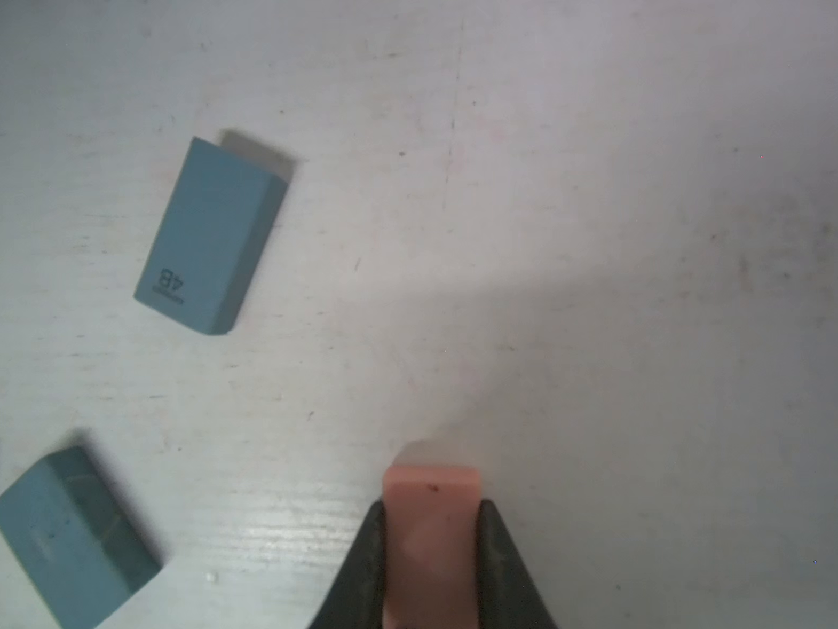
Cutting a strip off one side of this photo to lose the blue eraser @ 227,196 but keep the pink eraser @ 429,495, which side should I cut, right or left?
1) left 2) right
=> 1)
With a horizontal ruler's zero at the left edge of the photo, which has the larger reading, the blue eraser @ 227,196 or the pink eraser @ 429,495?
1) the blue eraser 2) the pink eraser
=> 2)
